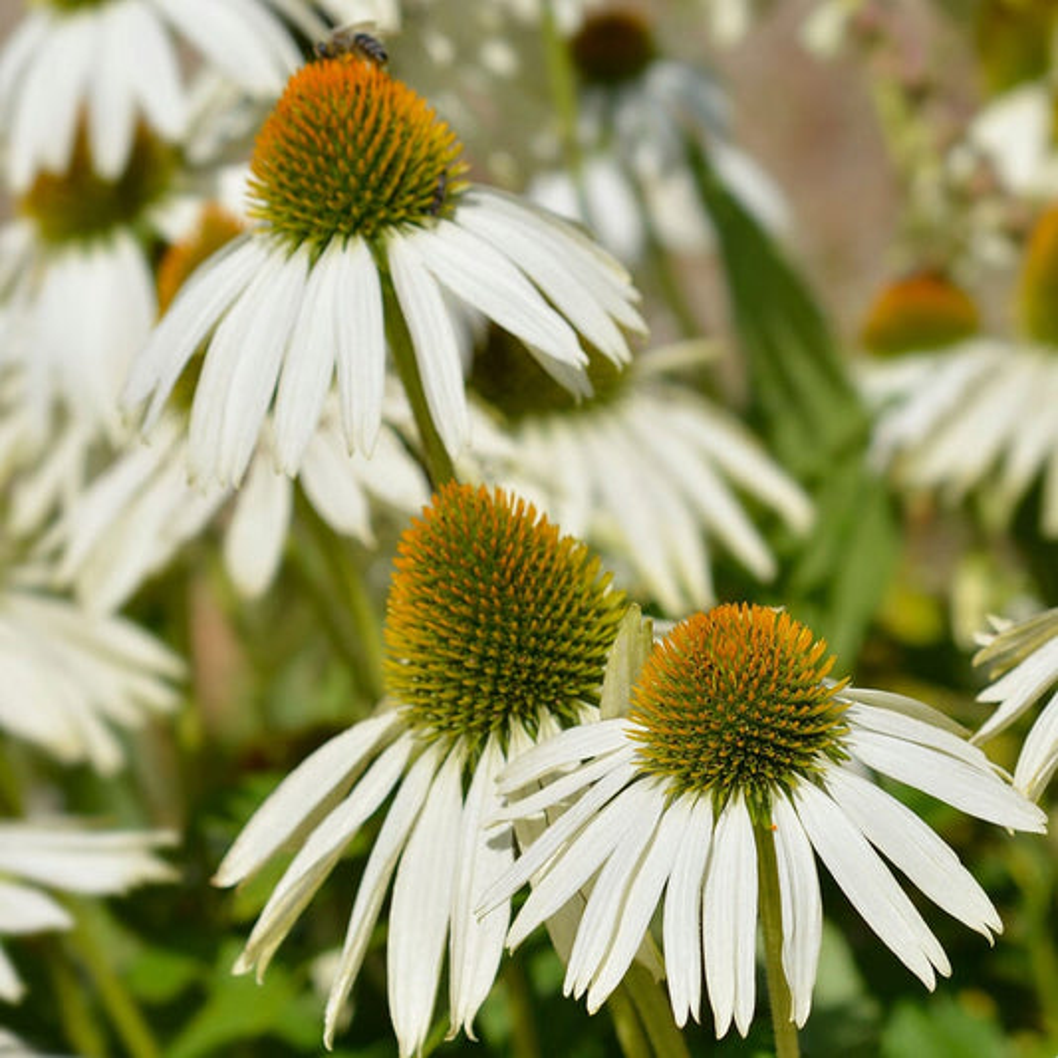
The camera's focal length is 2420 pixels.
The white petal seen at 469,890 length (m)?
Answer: I'd guess 0.040 m.
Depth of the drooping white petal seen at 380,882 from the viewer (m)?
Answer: It's roughly 0.332 m from the lens.
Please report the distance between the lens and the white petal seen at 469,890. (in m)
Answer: Close to 0.331 m.
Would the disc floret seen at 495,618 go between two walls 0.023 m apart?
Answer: No.
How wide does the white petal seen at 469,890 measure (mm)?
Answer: Maybe 7 mm.
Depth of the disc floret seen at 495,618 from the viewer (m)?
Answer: 0.354 m.
